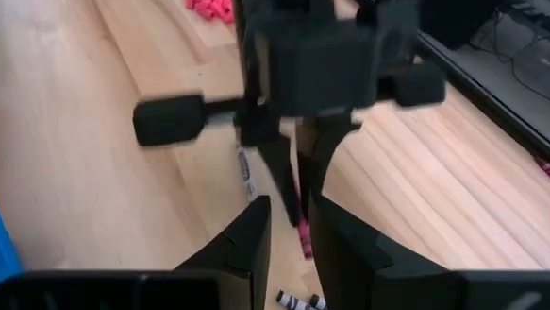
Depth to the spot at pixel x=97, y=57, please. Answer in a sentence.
From the viewpoint of this photo, the spot at pixel x=97, y=57 is 31.1 centimetres away.
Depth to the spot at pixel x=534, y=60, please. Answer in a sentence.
From the viewpoint of this photo, the spot at pixel x=534, y=60 is 236.7 centimetres away.
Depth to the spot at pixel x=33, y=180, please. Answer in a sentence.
From the viewpoint of this photo, the spot at pixel x=33, y=180 is 22.4 centimetres away.
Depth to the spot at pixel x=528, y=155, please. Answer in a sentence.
From the viewpoint of this photo, the spot at pixel x=528, y=155 is 37.7 centimetres away.
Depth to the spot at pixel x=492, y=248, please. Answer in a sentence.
From the viewpoint of this photo, the spot at pixel x=492, y=248 is 28.5 centimetres away.
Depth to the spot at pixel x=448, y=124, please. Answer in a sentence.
From the viewpoint of this photo, the spot at pixel x=448, y=124 is 37.8 centimetres away.
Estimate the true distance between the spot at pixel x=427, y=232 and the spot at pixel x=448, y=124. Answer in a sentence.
The distance separating the spot at pixel x=427, y=232 and the spot at pixel x=448, y=124 is roughly 16.3 centimetres.
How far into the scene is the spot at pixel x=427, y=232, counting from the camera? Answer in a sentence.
Seen from the camera, the spot at pixel x=427, y=232 lies at a depth of 27.9 centimetres.
